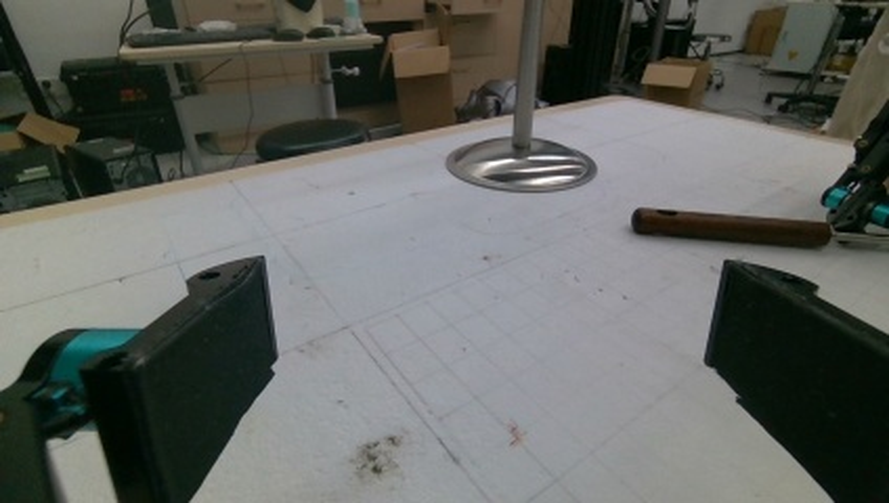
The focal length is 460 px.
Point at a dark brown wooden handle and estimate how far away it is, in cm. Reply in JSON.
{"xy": [667, 223], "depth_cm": 32.3}
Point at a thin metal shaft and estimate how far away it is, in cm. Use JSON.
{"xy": [527, 86], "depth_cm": 42.5}
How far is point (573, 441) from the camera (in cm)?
17.9
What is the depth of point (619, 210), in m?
0.37
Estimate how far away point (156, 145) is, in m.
2.27
